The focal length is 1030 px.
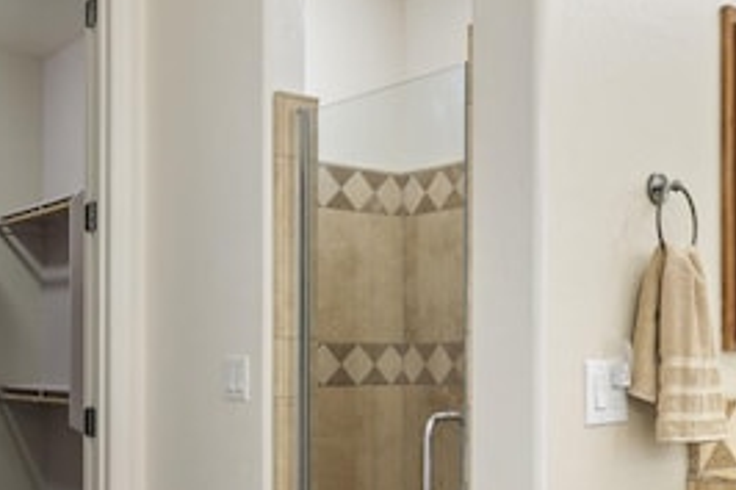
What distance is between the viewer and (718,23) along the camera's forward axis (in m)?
2.36

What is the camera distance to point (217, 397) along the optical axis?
9.15 feet

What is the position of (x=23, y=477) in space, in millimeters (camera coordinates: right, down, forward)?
(-2053, 1393, 6130)

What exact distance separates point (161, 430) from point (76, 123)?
11.4ft

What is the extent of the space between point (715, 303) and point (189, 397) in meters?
1.46

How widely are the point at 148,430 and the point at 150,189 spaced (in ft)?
2.36

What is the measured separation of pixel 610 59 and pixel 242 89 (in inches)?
42.1

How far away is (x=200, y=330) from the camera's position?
113 inches

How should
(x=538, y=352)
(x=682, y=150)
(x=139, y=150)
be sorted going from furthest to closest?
(x=139, y=150) → (x=682, y=150) → (x=538, y=352)

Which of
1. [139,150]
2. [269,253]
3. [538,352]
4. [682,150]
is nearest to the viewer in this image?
[538,352]

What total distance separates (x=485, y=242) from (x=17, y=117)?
496 centimetres

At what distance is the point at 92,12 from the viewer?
10.5 feet

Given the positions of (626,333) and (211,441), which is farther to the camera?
(211,441)

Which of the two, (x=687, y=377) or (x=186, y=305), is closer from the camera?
(x=687, y=377)

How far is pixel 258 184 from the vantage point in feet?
8.78

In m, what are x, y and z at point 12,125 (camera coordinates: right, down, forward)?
(-2.10, -0.69, 6.29)

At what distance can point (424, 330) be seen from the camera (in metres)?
2.56

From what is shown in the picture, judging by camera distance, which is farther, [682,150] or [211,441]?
[211,441]

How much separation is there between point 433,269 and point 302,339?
40 cm

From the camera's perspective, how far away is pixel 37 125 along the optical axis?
6.40 metres

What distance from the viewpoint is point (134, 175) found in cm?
314

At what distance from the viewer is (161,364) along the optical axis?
3.03 m

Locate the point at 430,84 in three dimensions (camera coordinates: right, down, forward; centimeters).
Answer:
(15, -38, 253)
